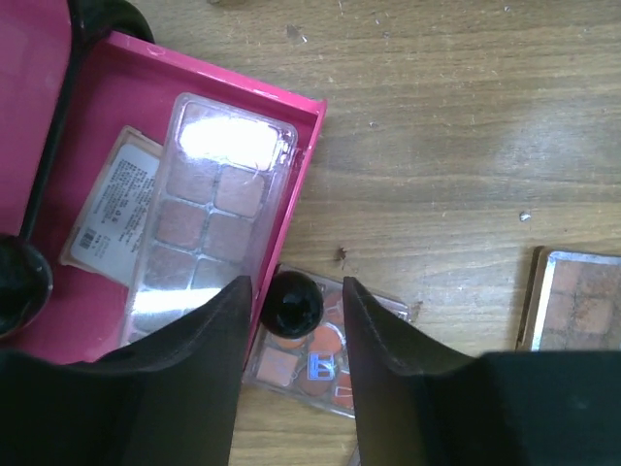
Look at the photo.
Operator: Could you estimate how far the labelled flat pack seen at (112, 209) is from the camera, in inches?
Robot: around 6.6 in
Operator: I want to know how far the point at (178, 133) is from the camera. Answer in inches.
Robot: around 6.2 in
Operator: I need to know if the pink drawer seen at (97, 106) is closer than 16 in to the camera. (yes/no)
Robot: yes
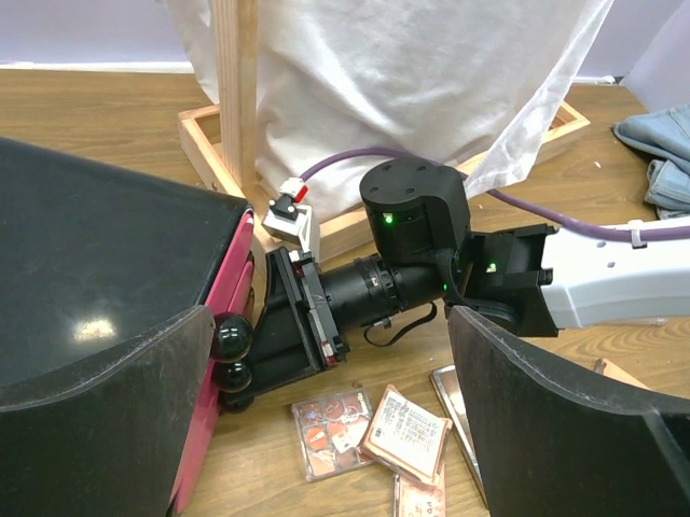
Operator: Could you estimate how far the flat palette seen at (329, 431) is from the camera, in inches?
Robot: around 14.7 in
Operator: I want to know how far the square peach compact seen at (404, 433) is from the camera. Answer in inches.
Robot: around 14.4 in
Operator: I need to know if the point at (120, 446) is closer than 5 in to the camera. (yes/no)
Robot: yes
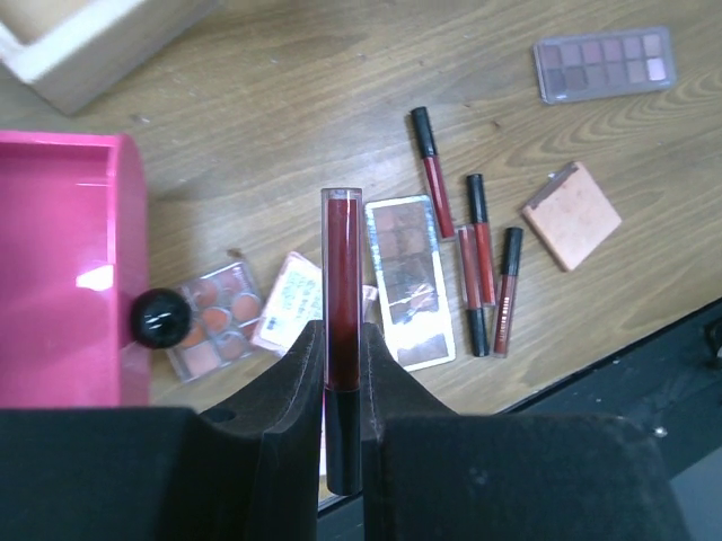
Operator: Could you estimate how far the point at (119, 306) is from the camera, in inches?
Robot: around 7.6 in
Operator: I want to know how far the point at (111, 505) is from the camera. Answer in inches.
Robot: around 1.2 in
Operator: I need to know if the peach compact seen at (570, 215) is closer than 20 in to the camera. (yes/no)
Robot: yes
